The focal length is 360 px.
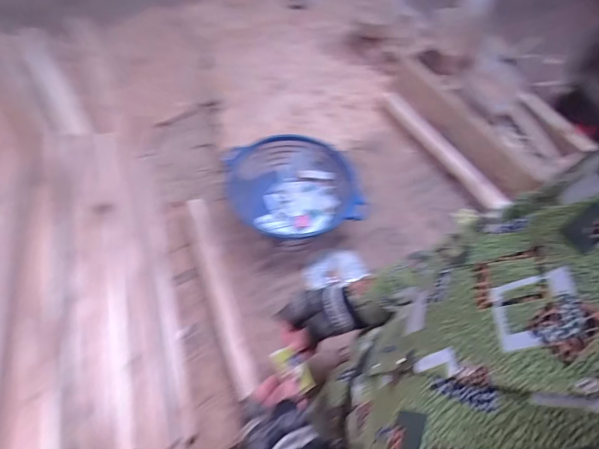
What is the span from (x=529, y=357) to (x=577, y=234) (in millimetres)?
90

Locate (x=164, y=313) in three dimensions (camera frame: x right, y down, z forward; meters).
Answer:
(-0.234, 0.156, 0.639)

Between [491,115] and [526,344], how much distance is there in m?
0.80

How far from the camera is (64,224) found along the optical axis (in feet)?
1.94

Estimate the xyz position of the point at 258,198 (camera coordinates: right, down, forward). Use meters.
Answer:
(-0.089, -0.057, 0.793)

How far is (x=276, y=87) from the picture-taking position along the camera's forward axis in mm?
1019

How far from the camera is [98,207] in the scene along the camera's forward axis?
0.63 metres

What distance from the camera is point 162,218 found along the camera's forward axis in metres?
0.76

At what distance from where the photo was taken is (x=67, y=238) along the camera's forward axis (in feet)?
1.90

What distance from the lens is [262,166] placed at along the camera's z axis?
0.81 m

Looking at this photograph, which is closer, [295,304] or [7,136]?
[295,304]

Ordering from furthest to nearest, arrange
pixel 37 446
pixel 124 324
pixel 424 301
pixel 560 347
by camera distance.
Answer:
1. pixel 124 324
2. pixel 37 446
3. pixel 424 301
4. pixel 560 347

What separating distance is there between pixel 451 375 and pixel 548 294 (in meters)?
0.08

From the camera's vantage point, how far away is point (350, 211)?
690 mm

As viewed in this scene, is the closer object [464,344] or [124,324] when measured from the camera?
[464,344]

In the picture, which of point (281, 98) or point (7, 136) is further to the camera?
point (281, 98)

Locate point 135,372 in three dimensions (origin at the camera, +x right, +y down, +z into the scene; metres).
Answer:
(-0.229, 0.208, 0.514)

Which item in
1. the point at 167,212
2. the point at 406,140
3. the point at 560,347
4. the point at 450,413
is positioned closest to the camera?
the point at 560,347

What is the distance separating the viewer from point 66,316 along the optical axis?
0.52 m

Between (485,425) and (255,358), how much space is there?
0.44 metres

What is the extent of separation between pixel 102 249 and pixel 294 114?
580 mm

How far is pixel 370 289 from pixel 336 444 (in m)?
0.18

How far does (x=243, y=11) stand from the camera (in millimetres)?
1242
